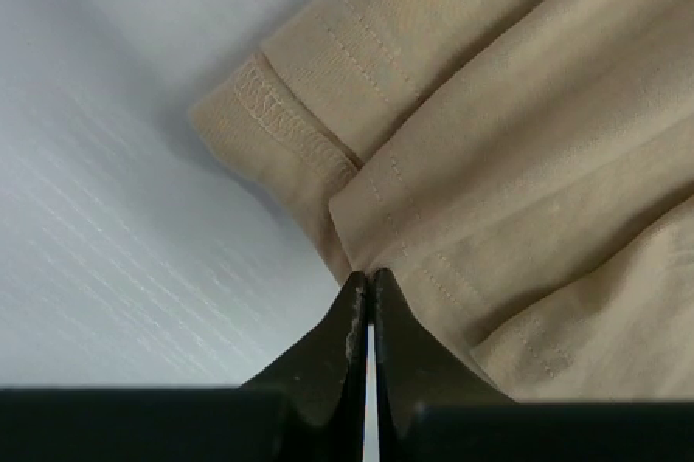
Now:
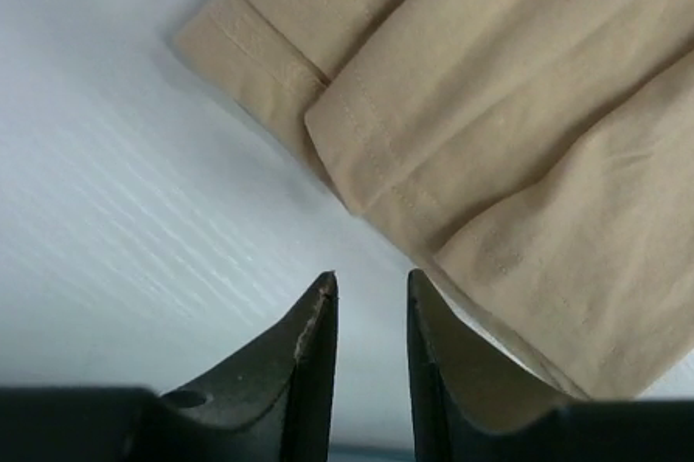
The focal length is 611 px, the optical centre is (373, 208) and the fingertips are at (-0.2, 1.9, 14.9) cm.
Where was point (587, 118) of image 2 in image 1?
[653, 207]
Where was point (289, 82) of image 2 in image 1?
[317, 165]
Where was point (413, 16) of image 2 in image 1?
[462, 93]
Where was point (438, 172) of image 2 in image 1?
[483, 261]
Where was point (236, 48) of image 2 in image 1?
[260, 127]
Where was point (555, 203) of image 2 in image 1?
[611, 301]
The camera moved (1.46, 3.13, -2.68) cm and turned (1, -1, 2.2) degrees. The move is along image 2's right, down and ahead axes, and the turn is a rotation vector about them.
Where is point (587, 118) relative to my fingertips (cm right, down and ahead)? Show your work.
Match in image 1: (653, 207)
Lens distortion: small
Without the rotation = (653, 207) rotated by (-1, 1, -2.2) degrees = (666, 207)
Disparity in y = 207 - 118 = 89 px
Pixels from centre = 207 - 208 = -1 px
Depth = (focal length × move down - pixels from centre × move ahead) / disparity = (611 × 3.13 - (-1) × (-2.68)) / 89 = (1912.43 - 2.68) / 89 = 1909.75 / 89 = 21.5 cm
Right of the camera = (x - centre x) × depth / focal length = (587 - 373) × 21.5 / 611 = 7.5 cm
Down from the camera = (y - centre y) × depth / focal length = (118 - 208) × 21.5 / 611 = -3.2 cm
From the fingertips = (right, down, depth) - fingertips = (7.5, -3.2, 21.5) - (-0.2, 1.9, 14.9) = (7.7, -5.1, 6.6) cm
Between the fingers? no
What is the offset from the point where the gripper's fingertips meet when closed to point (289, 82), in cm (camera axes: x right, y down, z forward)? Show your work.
Match in image 1: (317, 165)
Lens distortion: small
Without the rotation = (317, 165) rotated by (-1, 1, -2.2) degrees = (326, 178)
Disparity in y = 178 - 82 = 96 px
Pixels from centre = 178 - 208 = -30 px
Depth = (focal length × move down - pixels from centre × move ahead) / disparity = (611 × 3.13 - (-30) × (-2.68)) / 96 = (1912.43 - 80.4) / 96 = 1832.03 / 96 = 19.1 cm
Right of the camera = (x - centre x) × depth / focal length = (289 - 373) × 19.1 / 611 = -2.6 cm
Down from the camera = (y - centre y) × depth / focal length = (82 - 208) × 19.1 / 611 = -3.9 cm
From the fingertips = (right, down, depth) - fingertips = (-2.6, -3.9, 19.1) - (-0.2, 1.9, 14.9) = (-2.4, -5.8, 4.2) cm
Between the fingers? no
